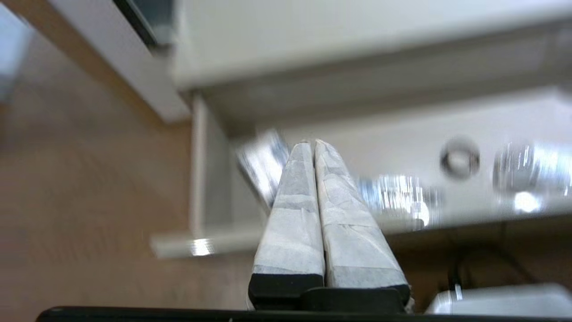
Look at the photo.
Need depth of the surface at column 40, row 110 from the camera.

1359 mm

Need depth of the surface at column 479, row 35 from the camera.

457 mm

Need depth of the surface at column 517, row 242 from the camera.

838 mm

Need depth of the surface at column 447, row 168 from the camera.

568 mm

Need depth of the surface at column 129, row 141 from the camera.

1205 mm

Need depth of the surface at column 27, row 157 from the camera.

1258 mm

